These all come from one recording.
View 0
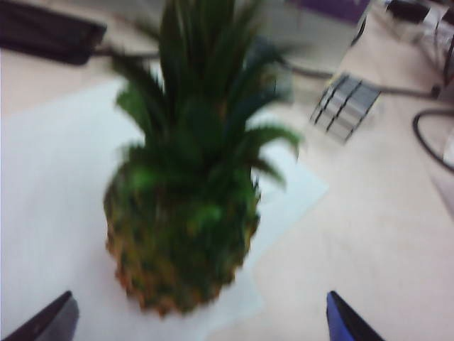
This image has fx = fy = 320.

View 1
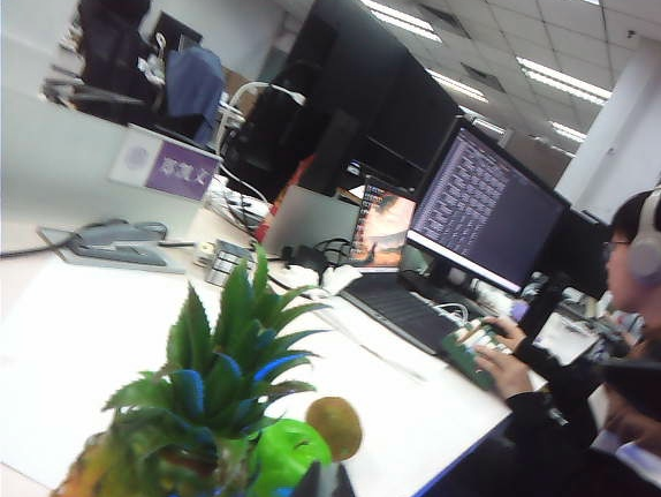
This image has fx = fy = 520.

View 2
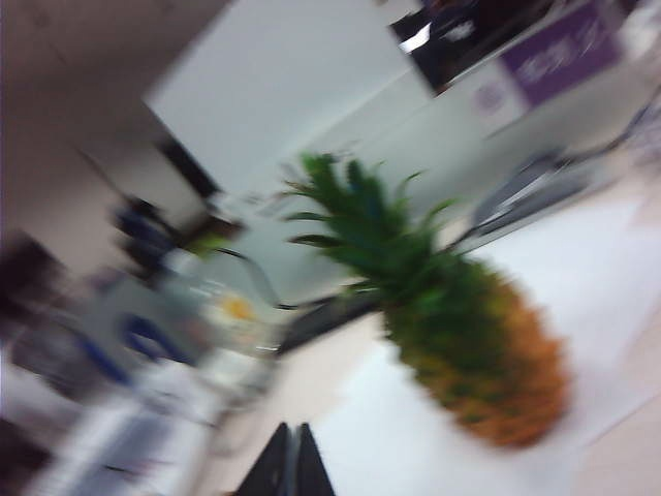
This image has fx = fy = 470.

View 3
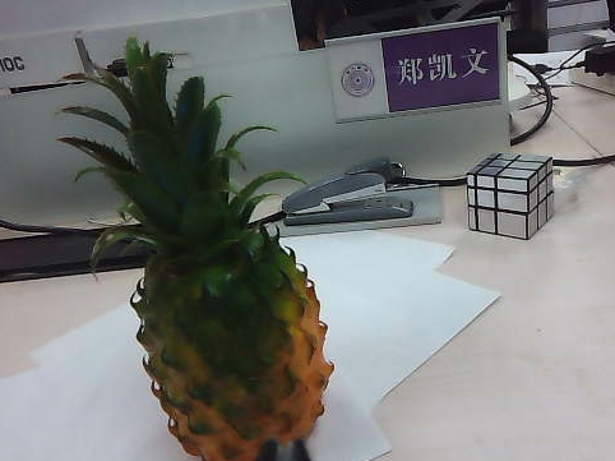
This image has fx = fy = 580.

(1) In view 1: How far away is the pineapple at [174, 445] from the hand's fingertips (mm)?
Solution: Roughly 195 mm
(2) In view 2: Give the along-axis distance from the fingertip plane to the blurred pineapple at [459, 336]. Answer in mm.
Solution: Roughly 142 mm
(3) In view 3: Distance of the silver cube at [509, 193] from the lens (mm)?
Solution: Roughly 498 mm
